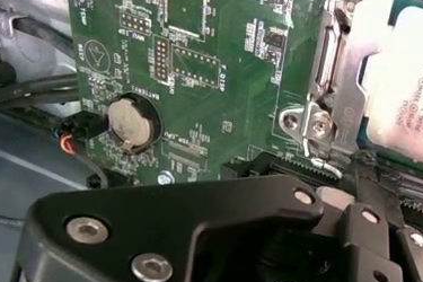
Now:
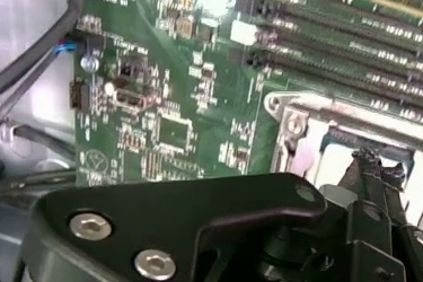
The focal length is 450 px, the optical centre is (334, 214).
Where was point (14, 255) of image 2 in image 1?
[13, 177]
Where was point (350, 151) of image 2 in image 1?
out of view
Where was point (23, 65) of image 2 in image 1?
out of view
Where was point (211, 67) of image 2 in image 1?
out of view
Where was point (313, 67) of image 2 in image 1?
out of view
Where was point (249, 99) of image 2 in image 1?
out of view
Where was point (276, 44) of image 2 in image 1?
out of view
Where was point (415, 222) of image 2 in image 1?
out of view
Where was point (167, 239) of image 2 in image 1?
on the gripper
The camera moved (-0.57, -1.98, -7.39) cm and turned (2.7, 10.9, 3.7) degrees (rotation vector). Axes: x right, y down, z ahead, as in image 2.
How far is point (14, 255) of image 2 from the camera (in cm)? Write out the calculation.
Match in image 1: (13, 177)
Lens distortion: too large to triangulate
Estimated depth: about 24.5 cm
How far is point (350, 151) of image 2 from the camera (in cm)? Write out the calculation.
Match in image 1: out of view, so can't triangulate
Estimated depth: about 20.0 cm
